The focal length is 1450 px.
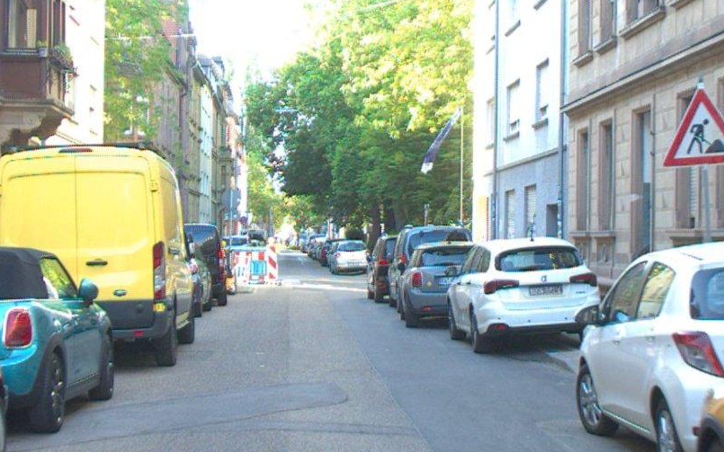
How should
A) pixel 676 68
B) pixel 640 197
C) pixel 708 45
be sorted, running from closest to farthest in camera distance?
1. pixel 708 45
2. pixel 676 68
3. pixel 640 197

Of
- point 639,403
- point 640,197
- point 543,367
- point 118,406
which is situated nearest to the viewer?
point 639,403

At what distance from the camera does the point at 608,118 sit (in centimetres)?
2746

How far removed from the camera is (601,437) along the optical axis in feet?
38.3

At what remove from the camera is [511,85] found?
4027 centimetres

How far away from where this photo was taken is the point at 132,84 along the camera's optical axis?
57.3m

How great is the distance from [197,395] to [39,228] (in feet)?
11.9

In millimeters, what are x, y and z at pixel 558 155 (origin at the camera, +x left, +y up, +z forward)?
(-4381, 1503, 32596)

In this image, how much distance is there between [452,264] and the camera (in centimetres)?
2573

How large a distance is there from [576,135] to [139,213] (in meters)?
15.4

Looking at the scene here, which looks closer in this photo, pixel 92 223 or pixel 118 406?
pixel 118 406

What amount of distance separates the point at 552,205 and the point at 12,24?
504 inches

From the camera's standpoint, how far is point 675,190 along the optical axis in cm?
2297

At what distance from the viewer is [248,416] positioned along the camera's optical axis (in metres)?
12.3

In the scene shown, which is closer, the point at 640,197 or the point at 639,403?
the point at 639,403

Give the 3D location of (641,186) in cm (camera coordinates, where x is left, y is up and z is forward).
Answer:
(-484, 65, 2523)

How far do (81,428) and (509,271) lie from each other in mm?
9256

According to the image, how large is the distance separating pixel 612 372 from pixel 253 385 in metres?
4.73

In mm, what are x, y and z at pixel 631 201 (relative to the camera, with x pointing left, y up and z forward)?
(-4714, 406, 25535)

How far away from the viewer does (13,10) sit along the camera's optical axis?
3167cm

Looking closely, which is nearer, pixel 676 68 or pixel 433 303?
pixel 676 68

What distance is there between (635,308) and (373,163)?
224ft

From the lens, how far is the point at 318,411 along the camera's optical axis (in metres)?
12.6
